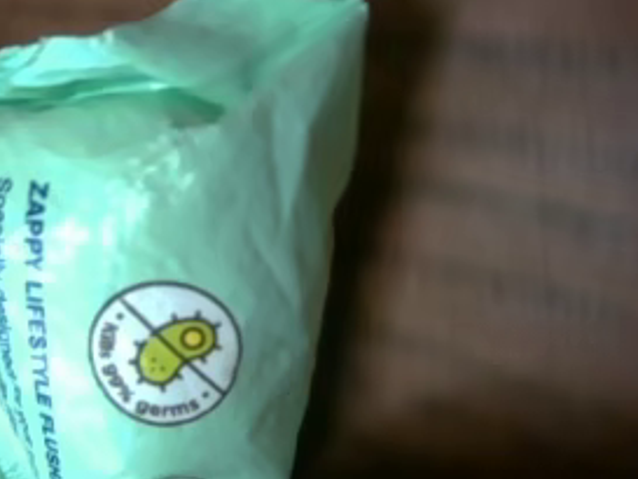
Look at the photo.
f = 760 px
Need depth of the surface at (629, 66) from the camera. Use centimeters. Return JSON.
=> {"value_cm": 7.1}
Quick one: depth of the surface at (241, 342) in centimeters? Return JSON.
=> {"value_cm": 6.9}
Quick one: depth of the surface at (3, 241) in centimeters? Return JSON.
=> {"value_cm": 6.7}
